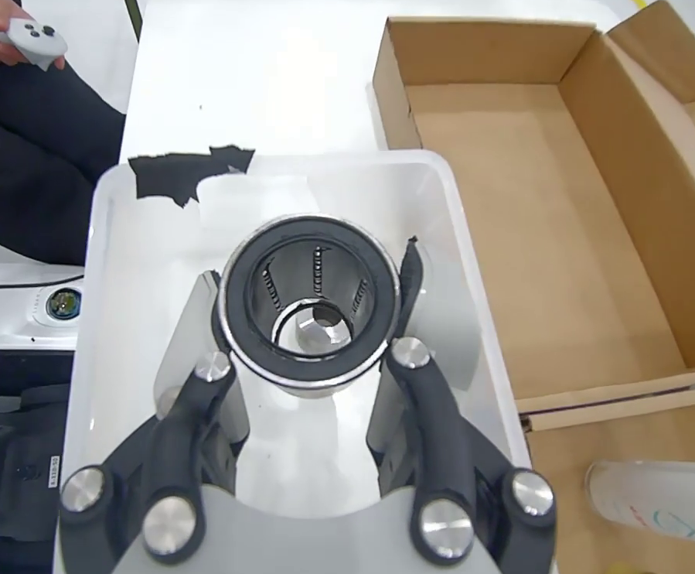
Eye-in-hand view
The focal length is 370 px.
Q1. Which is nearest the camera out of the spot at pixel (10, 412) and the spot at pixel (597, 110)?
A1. spot at pixel (597, 110)

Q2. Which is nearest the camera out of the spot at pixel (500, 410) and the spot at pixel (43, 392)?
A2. spot at pixel (500, 410)

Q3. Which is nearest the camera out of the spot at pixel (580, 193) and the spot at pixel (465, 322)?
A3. spot at pixel (465, 322)

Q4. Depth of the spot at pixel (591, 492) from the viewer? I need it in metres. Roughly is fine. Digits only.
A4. 0.24

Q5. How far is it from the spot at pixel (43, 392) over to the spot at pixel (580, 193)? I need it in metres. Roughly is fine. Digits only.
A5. 0.73

